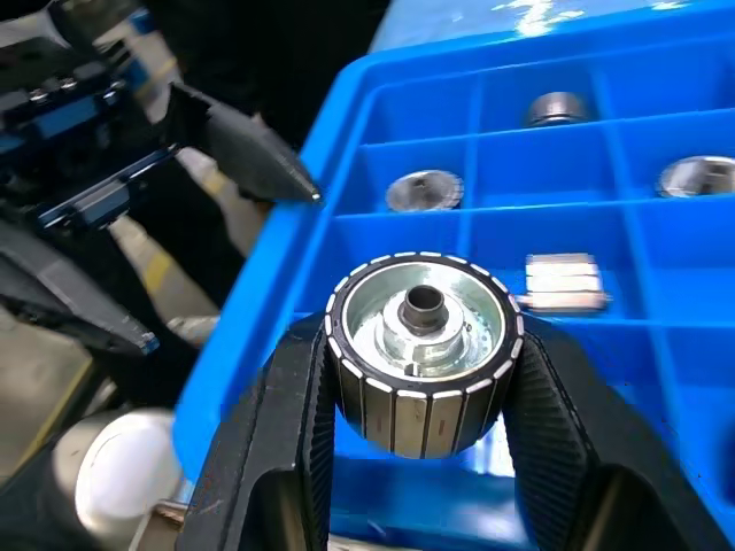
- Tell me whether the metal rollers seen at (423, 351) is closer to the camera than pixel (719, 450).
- Yes.
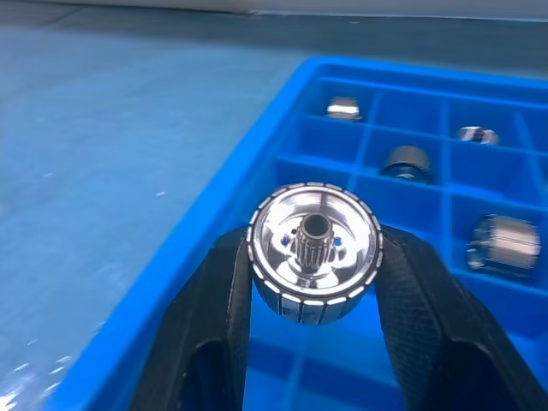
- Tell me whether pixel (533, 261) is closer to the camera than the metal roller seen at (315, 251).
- No.
